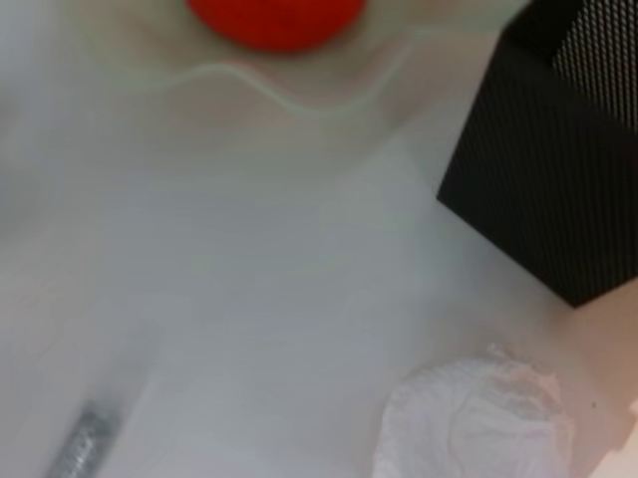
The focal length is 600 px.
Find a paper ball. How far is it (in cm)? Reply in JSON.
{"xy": [469, 424], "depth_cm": 23.0}
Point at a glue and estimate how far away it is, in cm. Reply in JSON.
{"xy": [86, 448], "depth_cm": 23.0}
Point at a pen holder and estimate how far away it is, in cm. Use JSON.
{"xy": [557, 148], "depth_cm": 17.1}
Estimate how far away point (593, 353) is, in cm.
23.6
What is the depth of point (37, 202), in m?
0.26
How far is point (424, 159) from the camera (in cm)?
26.1
